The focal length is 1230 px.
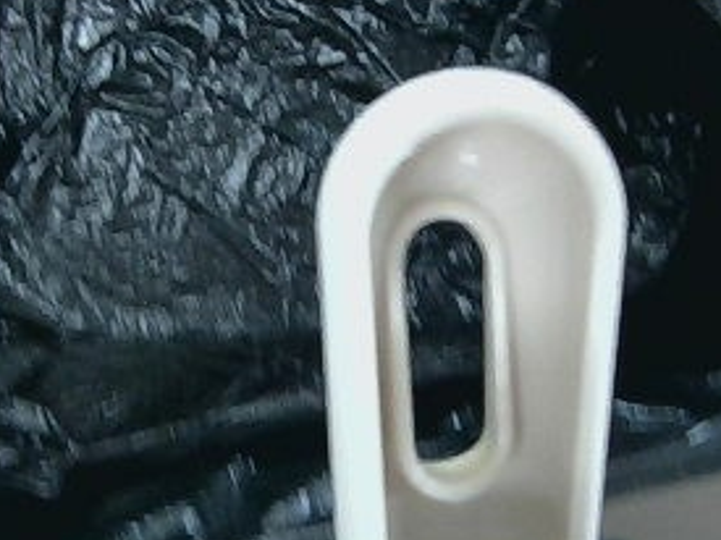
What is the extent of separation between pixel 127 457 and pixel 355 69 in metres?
0.143

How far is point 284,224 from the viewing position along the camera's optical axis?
1.291 ft

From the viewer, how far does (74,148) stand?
0.383m

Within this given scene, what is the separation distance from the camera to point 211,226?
391mm

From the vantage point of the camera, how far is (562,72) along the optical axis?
396mm

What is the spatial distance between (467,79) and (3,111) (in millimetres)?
275

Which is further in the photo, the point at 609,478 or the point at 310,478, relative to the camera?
the point at 310,478

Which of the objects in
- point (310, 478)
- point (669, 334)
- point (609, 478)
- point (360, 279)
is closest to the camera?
point (360, 279)

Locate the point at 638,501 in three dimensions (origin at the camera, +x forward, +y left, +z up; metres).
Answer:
(0.437, -0.100, -0.083)

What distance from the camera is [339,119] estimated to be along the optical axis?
39.1cm

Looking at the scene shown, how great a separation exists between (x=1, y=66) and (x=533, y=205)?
10.74 inches

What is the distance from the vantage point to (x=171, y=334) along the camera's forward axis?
39.3cm

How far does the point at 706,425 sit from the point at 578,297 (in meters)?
0.190

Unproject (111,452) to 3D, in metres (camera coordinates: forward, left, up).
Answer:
(0.390, 0.079, -0.058)

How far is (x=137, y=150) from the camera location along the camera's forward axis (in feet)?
1.264

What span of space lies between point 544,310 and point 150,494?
24.7cm

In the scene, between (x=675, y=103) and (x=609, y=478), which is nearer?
(x=609, y=478)

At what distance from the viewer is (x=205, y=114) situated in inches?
15.20

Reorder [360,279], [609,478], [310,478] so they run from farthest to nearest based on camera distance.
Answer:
[310,478]
[609,478]
[360,279]

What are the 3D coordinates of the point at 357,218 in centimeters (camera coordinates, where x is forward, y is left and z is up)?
(13.4, 0.0, 0.6)

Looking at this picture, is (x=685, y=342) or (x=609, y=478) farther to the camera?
(x=685, y=342)

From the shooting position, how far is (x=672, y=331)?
1.255 ft

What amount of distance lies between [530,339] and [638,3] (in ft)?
0.847
